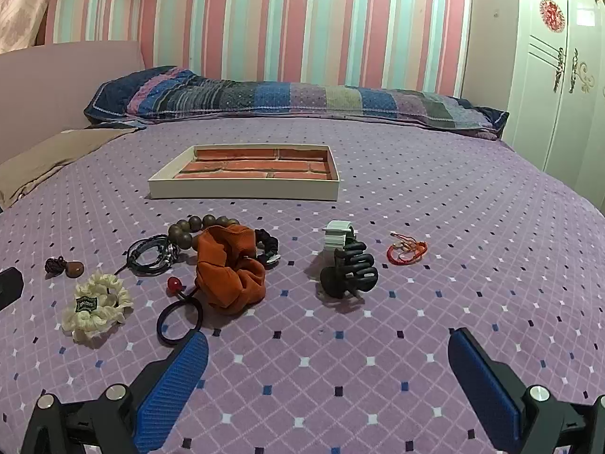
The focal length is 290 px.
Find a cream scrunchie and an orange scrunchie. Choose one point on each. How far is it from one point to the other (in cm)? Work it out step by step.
Cream scrunchie: at (107, 289), depth ≈ 23.8 cm
Orange scrunchie: at (230, 274), depth ≈ 23.0 cm
Difference in the image plane ≈ 14.9 cm
Depth difference = 23.8 - 23.0 = 0.8 cm
Distance = sqrt(difference in the image plane^2 + depth difference^2) = sqrt(14.9^2 + 0.8^2) = 14.9 cm
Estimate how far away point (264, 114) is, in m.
1.162
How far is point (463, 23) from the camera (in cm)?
139.3
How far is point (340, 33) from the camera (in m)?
1.488
